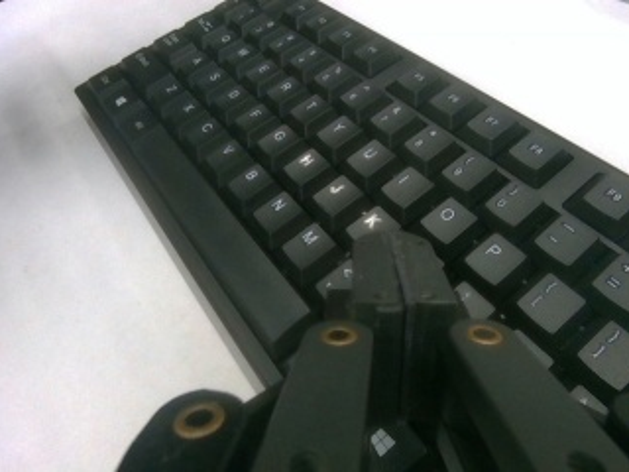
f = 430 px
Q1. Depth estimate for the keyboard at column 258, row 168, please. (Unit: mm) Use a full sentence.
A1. Seen from the camera, the keyboard at column 258, row 168 lies at a depth of 161 mm.

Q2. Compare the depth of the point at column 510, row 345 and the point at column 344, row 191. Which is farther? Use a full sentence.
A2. Of the pair the point at column 510, row 345 and the point at column 344, row 191, the one farther out is the point at column 344, row 191.

